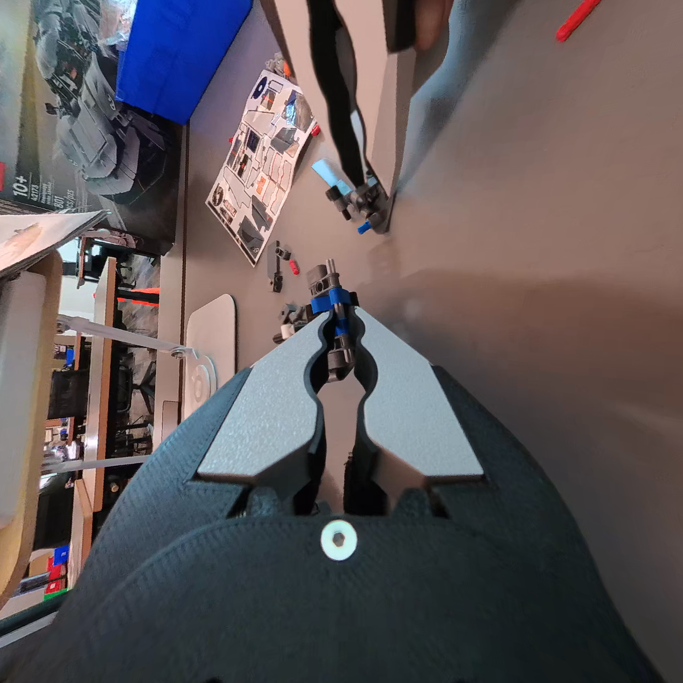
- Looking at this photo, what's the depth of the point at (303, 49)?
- 5.5 inches
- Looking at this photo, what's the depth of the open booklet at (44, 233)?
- 11.2 inches
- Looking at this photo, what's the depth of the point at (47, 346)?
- 10.2 inches
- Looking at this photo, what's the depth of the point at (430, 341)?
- 6.1 inches
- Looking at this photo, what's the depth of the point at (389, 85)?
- 4.8 inches
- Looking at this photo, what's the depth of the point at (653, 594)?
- 3.7 inches
